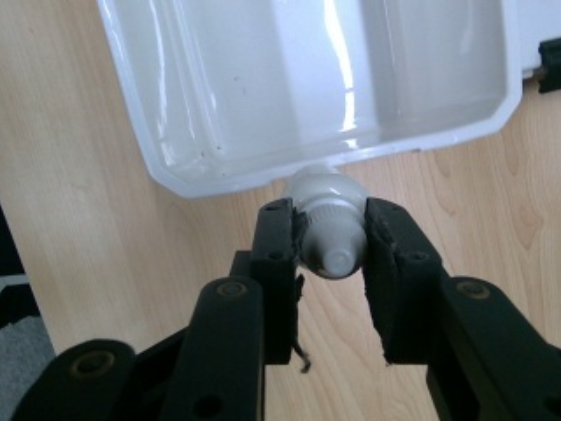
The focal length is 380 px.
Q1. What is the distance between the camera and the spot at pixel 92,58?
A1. 0.283 m

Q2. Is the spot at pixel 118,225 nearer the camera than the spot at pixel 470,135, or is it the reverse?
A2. the spot at pixel 470,135

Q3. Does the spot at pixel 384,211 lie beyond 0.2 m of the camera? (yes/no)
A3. no

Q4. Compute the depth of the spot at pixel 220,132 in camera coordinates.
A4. 0.294 m

